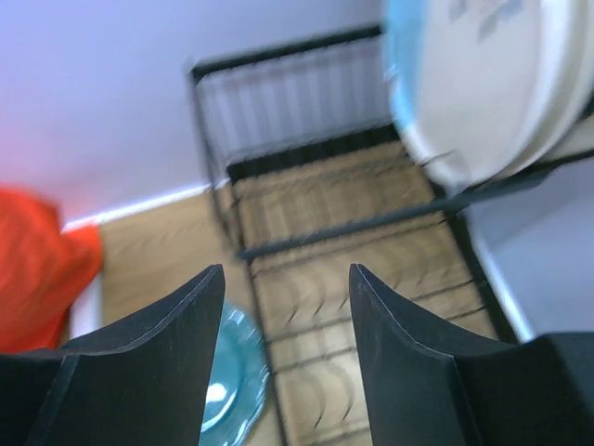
Q: Where along the depth axis is pixel x=144, y=31, counting from the camera?
A: 13.4 inches
Q: Where along the depth axis is pixel x=109, y=293, counting from the camera?
A: 20.4 inches
Q: Where along the depth axis is pixel x=133, y=234, counting from the camera?
A: 21.9 inches
Q: Where along the depth axis is pixel x=359, y=131, counting from the camera?
A: 21.1 inches
Q: Where along the depth axis is pixel x=574, y=188, counting from the camera?
A: 14.7 inches
Q: Where along the depth axis is pixel x=519, y=420, counting from the camera?
A: 1.6 inches
Q: Checking: how far is pixel x=141, y=353 from my camera right now?
A: 2.8 inches
Q: how far apart pixel x=574, y=188 and pixel x=109, y=293
A: 23.3 inches
